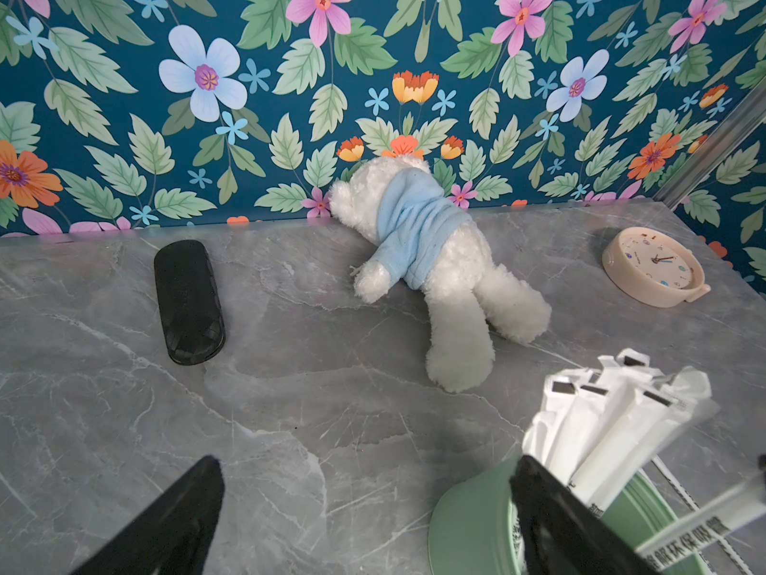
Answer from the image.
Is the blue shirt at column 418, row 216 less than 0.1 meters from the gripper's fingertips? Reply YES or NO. NO.
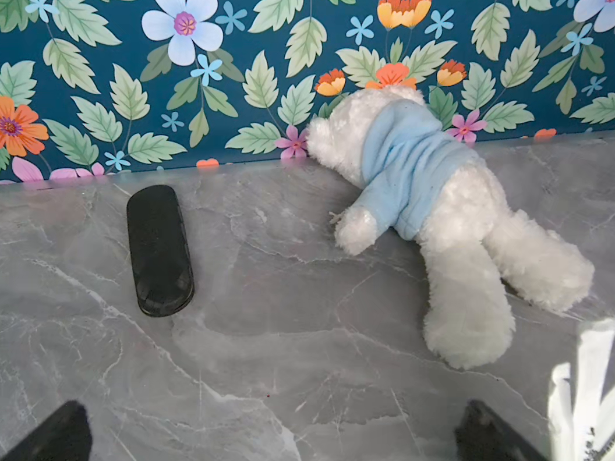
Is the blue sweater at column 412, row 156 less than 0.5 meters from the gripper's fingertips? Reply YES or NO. YES.
